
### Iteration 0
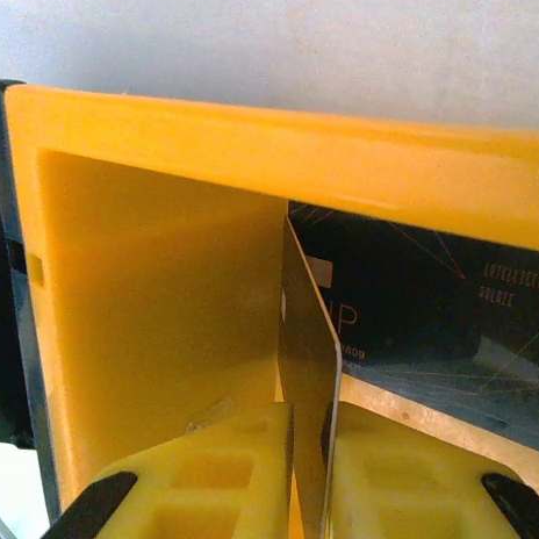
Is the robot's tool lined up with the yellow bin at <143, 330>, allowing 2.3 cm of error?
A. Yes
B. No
B

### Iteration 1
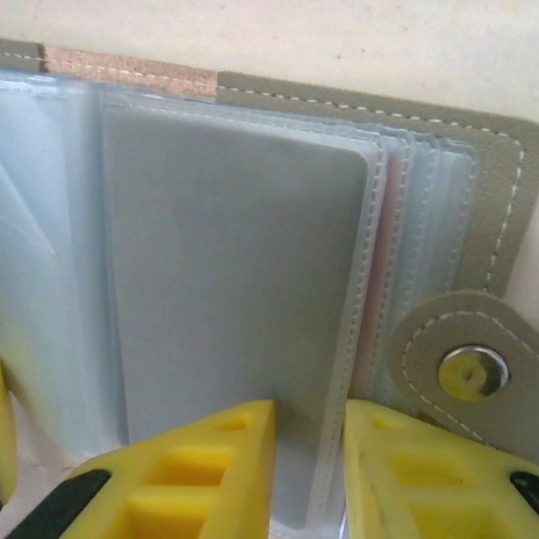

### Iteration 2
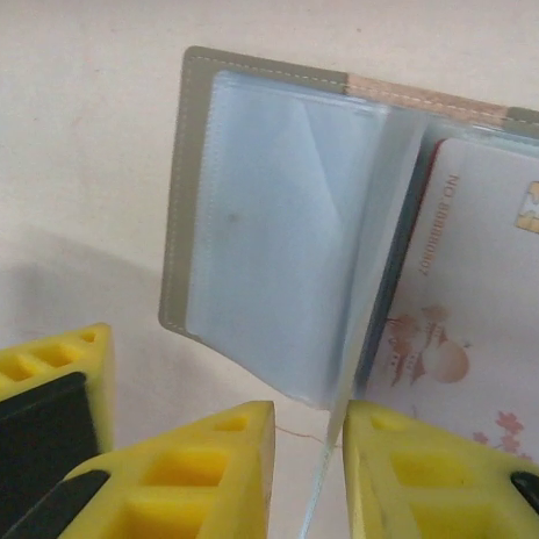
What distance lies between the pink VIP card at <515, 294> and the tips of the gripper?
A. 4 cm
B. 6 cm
B
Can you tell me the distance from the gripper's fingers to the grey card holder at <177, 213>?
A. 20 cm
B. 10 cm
B

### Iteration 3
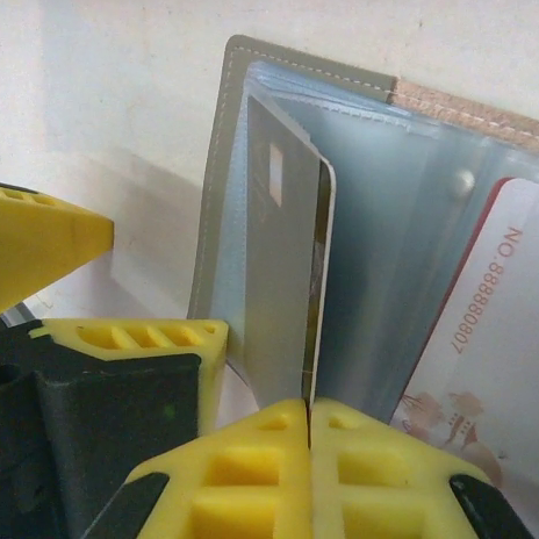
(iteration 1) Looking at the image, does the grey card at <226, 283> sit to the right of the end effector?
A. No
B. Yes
A
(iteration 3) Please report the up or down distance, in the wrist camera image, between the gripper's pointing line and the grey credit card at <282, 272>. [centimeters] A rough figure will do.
2 cm up.
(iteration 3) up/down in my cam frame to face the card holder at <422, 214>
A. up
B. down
A
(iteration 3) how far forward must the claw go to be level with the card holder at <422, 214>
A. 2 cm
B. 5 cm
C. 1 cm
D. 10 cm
A
